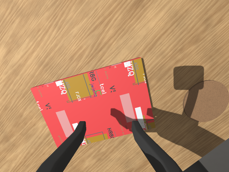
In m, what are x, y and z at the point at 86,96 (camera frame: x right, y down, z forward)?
(-0.053, 0.020, 0.218)

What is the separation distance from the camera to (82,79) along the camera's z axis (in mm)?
210

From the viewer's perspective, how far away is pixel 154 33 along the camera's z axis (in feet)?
0.683

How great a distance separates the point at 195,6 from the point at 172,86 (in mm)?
138

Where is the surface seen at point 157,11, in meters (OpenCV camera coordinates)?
(0.072, -0.125, 0.200)

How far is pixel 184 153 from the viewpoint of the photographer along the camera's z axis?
0.899 ft

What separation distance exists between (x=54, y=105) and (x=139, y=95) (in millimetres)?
163

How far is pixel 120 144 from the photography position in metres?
0.262

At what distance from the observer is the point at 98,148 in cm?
26.3

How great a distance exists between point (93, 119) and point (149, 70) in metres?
0.142

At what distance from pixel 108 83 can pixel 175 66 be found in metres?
0.130

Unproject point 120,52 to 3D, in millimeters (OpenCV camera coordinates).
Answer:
(12, -62, 214)

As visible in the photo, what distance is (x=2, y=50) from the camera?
8.05 inches

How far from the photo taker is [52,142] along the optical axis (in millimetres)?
255

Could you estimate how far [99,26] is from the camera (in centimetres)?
20.2

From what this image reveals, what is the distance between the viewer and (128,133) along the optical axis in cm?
24.0

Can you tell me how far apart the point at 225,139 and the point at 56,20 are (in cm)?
42.0
